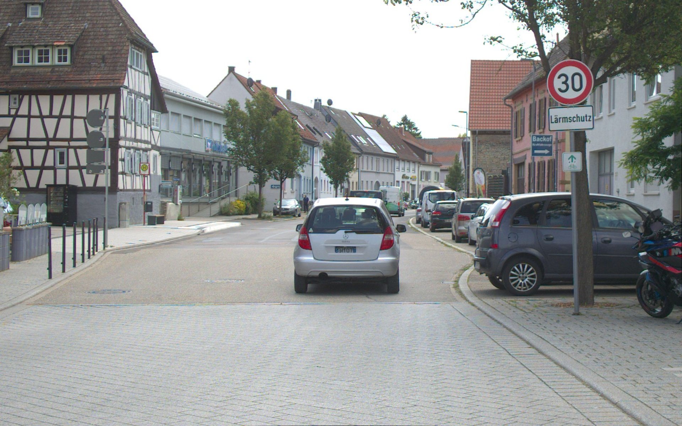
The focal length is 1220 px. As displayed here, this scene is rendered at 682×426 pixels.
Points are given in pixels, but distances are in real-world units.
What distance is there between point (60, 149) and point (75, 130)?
1.17 meters

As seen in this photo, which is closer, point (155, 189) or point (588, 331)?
point (588, 331)

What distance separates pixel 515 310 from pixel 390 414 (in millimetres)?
8009

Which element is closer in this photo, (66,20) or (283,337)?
(283,337)

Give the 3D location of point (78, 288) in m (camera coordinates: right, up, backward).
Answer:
(-4.57, -1.39, -21.42)

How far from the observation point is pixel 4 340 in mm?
14009

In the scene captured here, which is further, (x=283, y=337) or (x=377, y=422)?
(x=283, y=337)

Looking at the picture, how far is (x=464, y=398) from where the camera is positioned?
9.71 meters

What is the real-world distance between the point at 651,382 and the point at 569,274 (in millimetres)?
9064

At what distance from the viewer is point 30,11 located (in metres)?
60.2

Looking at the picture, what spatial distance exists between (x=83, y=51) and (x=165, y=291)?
128 feet

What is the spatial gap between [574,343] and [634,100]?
30.7m

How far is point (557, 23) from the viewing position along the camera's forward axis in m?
17.0

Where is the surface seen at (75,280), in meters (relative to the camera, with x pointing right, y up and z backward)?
(-4.99, -1.35, -23.04)

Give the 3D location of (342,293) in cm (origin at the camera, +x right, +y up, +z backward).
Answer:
(6, -140, -2013)

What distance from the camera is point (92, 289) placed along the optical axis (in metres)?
21.1

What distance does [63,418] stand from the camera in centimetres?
857

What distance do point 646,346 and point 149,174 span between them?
163ft

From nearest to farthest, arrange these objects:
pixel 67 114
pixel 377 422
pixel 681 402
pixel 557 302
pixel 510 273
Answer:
pixel 377 422, pixel 681 402, pixel 557 302, pixel 510 273, pixel 67 114

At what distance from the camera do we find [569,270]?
62.6ft

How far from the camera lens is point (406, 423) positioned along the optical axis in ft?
27.5

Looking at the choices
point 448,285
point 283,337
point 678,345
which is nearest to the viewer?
point 678,345

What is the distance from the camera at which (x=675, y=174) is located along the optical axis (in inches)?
1283
